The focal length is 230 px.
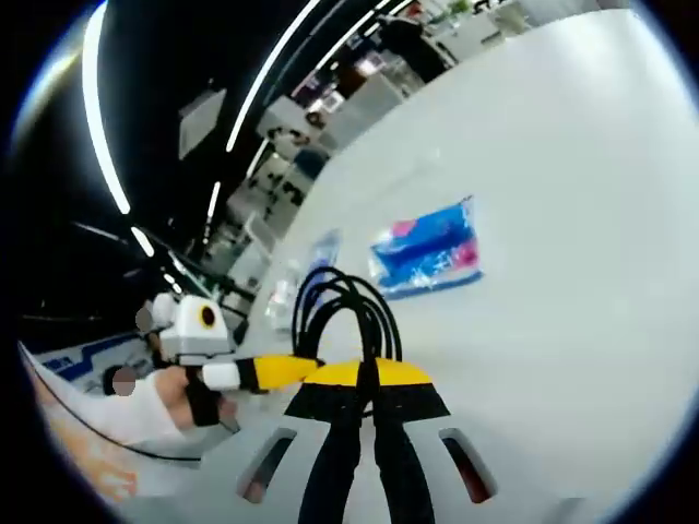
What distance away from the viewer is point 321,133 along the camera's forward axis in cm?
247.0

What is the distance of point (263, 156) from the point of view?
13.946 feet

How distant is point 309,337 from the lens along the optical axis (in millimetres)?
180

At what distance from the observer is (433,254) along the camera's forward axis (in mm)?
238

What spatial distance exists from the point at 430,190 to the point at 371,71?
127.26 inches

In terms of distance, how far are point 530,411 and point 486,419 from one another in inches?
1.31

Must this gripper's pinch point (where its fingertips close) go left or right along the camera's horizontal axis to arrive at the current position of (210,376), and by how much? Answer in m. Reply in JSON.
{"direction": "left", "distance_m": 0.132}

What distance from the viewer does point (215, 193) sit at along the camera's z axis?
4.364 meters

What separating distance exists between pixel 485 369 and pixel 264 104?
4.941 metres

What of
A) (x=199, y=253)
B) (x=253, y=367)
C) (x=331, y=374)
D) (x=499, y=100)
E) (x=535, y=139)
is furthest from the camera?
(x=199, y=253)

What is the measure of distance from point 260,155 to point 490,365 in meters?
5.144

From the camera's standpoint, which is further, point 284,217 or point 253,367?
point 284,217

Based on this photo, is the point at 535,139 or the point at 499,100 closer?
the point at 535,139

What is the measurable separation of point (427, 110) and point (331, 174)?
20.09 inches

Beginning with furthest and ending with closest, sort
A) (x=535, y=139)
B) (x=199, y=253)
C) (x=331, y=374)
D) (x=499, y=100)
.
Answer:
(x=199, y=253) → (x=499, y=100) → (x=535, y=139) → (x=331, y=374)

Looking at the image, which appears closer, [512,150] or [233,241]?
[512,150]

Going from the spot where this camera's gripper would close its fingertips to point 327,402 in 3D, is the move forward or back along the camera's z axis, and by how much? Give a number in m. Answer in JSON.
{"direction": "back", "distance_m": 0.048}

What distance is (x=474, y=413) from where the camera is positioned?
12.6cm

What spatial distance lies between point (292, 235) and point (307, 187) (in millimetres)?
3759

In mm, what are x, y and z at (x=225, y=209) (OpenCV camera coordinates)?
(-3131, -1076, 4577)

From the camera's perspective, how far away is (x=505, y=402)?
11.4cm

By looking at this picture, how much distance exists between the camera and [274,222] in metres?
4.655

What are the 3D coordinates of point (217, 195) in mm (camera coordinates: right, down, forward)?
(-3296, -1372, 4430)

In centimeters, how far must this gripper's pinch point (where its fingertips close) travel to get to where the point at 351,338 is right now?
16.3

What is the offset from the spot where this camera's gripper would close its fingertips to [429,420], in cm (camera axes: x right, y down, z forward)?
(1.4, 0.6, -6.1)

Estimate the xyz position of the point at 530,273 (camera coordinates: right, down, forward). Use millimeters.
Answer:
(137, 14, 152)

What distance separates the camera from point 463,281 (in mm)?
200
